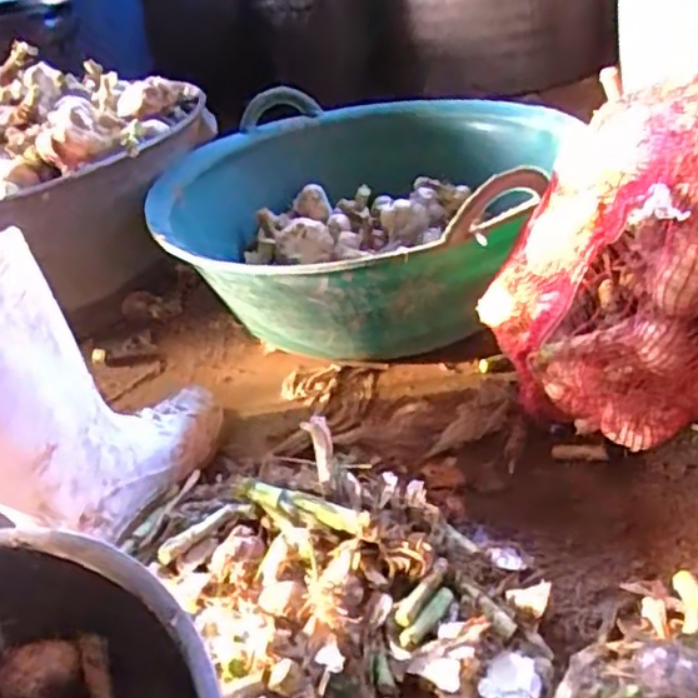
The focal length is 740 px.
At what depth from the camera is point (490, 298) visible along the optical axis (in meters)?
0.68

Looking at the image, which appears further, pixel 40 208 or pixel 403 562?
pixel 40 208

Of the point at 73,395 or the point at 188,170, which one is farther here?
the point at 188,170

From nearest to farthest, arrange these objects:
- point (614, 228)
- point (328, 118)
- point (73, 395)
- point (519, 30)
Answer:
1. point (614, 228)
2. point (73, 395)
3. point (328, 118)
4. point (519, 30)

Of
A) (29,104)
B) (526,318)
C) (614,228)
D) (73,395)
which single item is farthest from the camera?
(29,104)

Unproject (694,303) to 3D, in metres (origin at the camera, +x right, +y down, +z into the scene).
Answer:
(0.231, -0.031, 0.494)

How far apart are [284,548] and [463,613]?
138 millimetres

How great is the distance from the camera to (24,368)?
53.8cm

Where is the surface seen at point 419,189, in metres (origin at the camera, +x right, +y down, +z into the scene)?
(0.102, -0.231, 1.056)

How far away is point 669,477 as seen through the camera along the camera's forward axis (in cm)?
65.9

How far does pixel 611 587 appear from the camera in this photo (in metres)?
0.56

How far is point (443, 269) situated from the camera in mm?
716

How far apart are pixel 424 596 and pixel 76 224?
0.59 meters

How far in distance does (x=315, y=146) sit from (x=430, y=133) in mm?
173

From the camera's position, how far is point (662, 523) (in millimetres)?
617

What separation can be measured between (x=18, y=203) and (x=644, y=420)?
66.4 cm

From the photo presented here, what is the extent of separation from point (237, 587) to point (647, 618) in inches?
11.61

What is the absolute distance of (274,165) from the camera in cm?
107.6

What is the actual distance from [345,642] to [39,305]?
336mm

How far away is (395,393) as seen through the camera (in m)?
0.80

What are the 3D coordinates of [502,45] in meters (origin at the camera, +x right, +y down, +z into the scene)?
(0.346, -0.685, 1.631)

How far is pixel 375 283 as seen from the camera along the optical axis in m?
0.71

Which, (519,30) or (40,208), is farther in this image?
(519,30)
